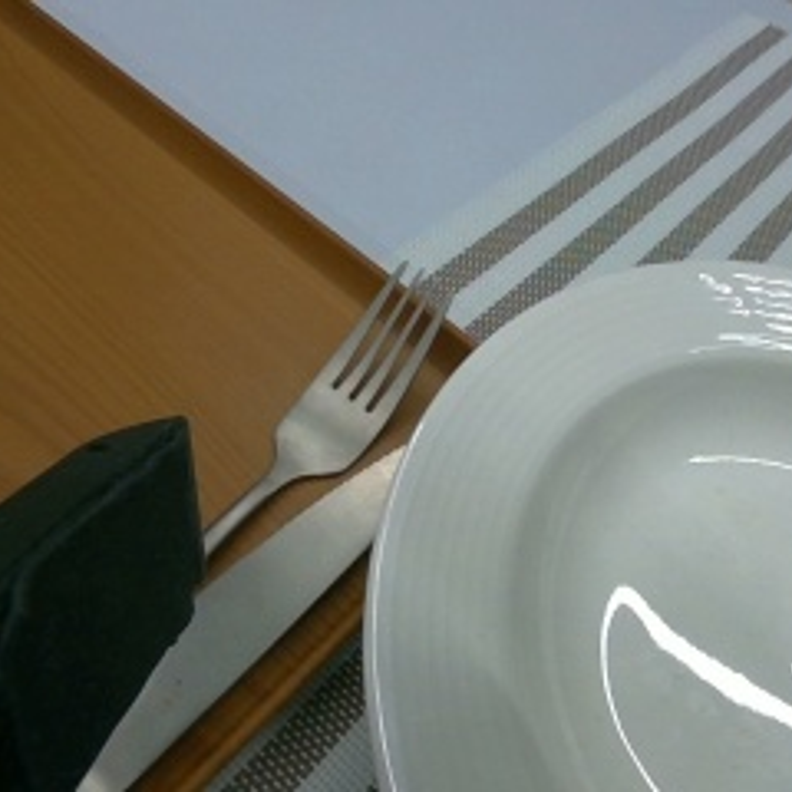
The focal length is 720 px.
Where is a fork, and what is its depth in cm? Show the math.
Location: (331, 424)
Endpoints: (298, 404), (361, 452)
Apparent size = √((361 − 298)² + (452 − 404)²) = 79 px
Physical size ≈ 2.2 cm
Distance from the camera = focal length × physical size / apparent size = 720 × 2.2 / 79 = 20.1 cm
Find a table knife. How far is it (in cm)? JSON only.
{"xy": [249, 605], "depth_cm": 16.0}
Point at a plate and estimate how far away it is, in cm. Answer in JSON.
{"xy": [651, 628], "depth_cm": 17.2}
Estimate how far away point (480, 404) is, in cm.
16.9
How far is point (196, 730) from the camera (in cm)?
14.6
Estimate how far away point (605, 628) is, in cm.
17.0
